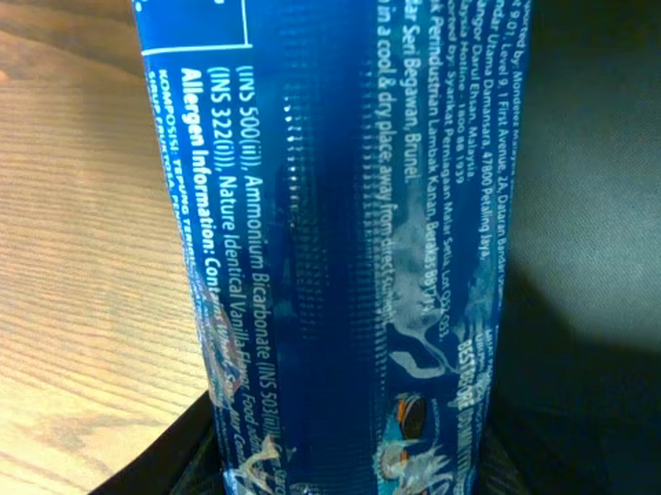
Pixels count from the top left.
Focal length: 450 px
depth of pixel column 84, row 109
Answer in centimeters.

19.9 centimeters

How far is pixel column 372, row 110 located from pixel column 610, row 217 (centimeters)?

12.9 centimeters

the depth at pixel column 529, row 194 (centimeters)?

15.2 centimeters

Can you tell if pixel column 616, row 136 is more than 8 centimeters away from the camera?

yes

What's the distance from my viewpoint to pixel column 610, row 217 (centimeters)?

14.6 centimeters

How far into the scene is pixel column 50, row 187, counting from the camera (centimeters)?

22.1 centimeters

